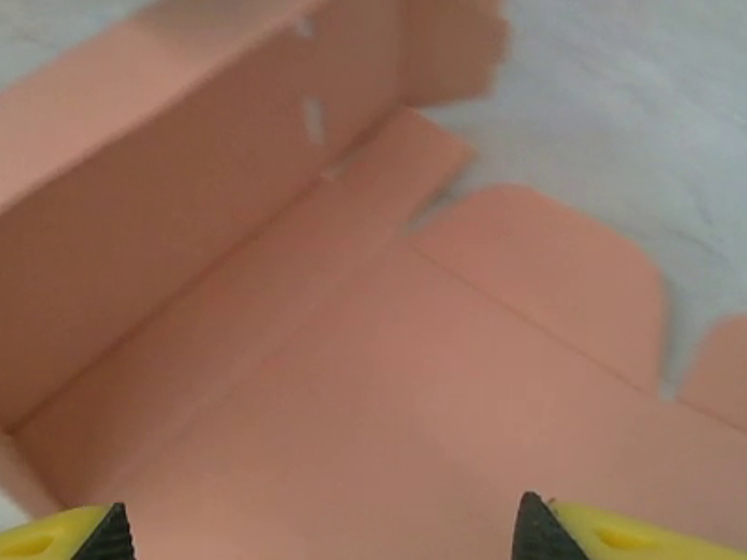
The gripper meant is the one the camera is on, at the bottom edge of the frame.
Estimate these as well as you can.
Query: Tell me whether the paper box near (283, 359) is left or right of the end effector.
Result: Left
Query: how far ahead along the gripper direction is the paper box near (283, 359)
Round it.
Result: 13 cm
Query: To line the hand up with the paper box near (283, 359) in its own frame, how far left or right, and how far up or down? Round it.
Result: 1 cm left; 6 cm down
